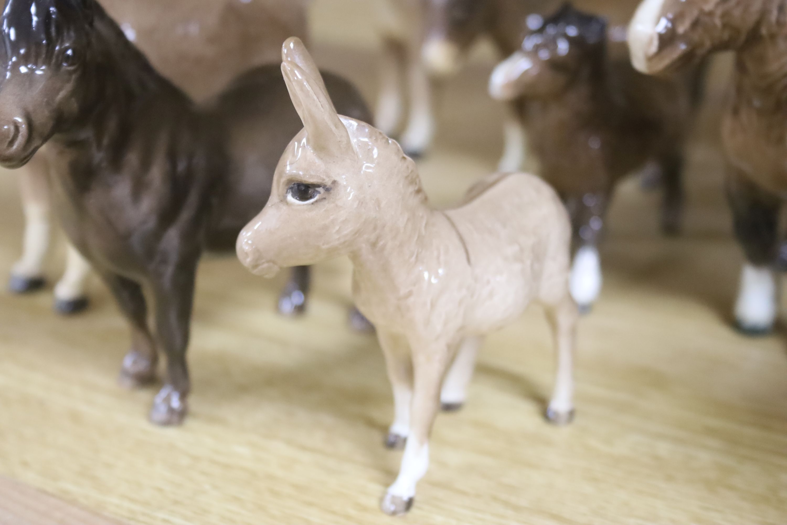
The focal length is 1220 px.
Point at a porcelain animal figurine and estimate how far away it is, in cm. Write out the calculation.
Location: (414, 260)
Edge pixels: (284, 55), (559, 421)
Apparent size = √((559 - 284)² + (421 - 55)²) = 458 px
Physical size ≈ 11.2 cm
Depth = focal length · physical size / apparent size = 1220 · 11.2 / 458 = 29.8 cm
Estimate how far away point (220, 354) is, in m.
0.381
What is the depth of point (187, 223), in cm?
32.8
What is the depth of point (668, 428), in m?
0.345
